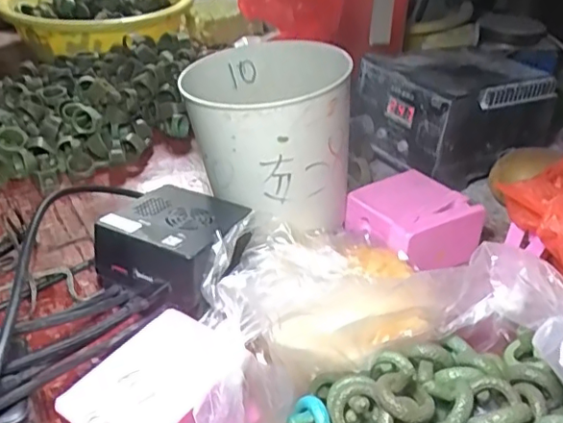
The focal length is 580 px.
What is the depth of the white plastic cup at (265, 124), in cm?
41.6
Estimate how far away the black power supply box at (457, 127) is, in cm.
51.8
